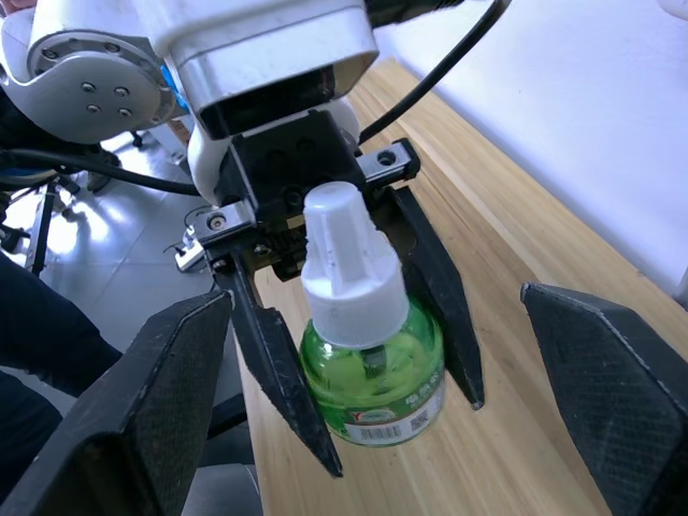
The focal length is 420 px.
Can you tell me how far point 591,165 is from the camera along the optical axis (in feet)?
0.981

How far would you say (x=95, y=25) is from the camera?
6.47 inches

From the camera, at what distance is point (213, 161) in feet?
0.483

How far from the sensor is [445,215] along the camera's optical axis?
1.204ft

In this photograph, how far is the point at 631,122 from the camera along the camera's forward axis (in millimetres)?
245

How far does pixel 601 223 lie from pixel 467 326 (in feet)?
0.838

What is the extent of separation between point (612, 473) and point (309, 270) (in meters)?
0.072

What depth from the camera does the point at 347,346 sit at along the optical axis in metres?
0.109

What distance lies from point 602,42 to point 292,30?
0.236m

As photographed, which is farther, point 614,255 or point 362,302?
point 614,255

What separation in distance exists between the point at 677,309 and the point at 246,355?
278 millimetres

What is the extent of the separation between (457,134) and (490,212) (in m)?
0.119

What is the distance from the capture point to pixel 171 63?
0.088 metres

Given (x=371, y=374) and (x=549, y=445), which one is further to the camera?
(x=549, y=445)

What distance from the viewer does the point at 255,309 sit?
4.94 inches

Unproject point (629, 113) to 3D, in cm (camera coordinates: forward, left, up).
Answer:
(24.3, -16.8, 8.3)

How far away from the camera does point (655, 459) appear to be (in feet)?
0.202

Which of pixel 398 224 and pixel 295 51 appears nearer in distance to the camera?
pixel 295 51

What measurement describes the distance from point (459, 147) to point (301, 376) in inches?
14.09

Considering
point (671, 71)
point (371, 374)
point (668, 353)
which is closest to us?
point (668, 353)

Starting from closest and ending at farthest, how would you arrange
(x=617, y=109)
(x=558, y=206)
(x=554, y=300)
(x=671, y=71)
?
(x=554, y=300) → (x=671, y=71) → (x=617, y=109) → (x=558, y=206)

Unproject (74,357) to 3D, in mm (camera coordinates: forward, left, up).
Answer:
(873, 568, -216)

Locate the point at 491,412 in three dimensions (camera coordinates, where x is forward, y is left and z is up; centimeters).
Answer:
(26.0, -9.2, -9.8)
